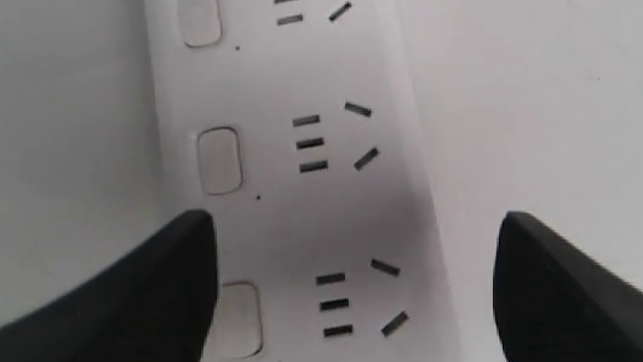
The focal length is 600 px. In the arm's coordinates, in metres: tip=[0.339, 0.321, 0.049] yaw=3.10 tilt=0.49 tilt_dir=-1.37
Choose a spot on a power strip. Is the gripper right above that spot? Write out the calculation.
Power strip: at (285, 95)
Going straight down, the gripper lands at: (367, 266)
Error right in the picture ≈ -0.024 m
Error up in the picture ≈ 0.045 m
Picture right, in the arm's axes = (cos(yaw), sin(yaw)) = (cos(3.10), sin(3.10)) = (-0.999, 0.042)
Picture up, in the arm's axes = (-sin(yaw), cos(yaw)) = (-0.042, -0.999)
Move = error right × picture right + error up × picture up = -0.024 × (-0.999, 0.042) + 0.045 × (-0.042, -0.999) = (0.022, -0.046) m
Goal = tip + move = (0.339, 0.321) + (0.022, -0.046) = (0.361, 0.275) m
Length of the move = √(0.022² + (-0.046)²) = 0.051 m
Lined up (within 0.02 m)? 0.051 ≥ 0.02, so no
